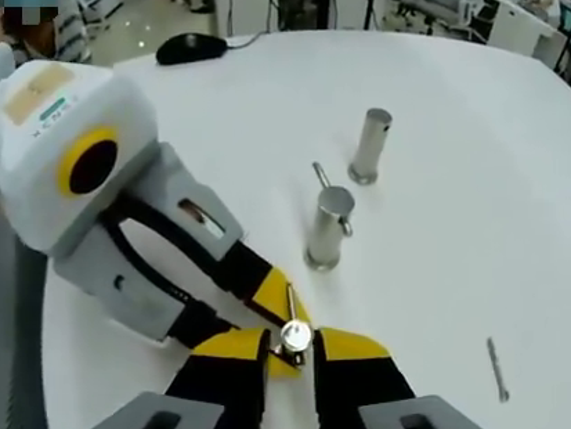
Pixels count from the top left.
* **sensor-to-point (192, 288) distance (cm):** 18.6
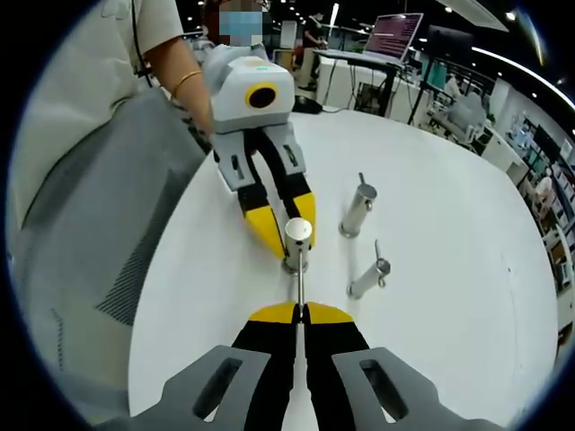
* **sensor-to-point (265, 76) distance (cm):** 11.4
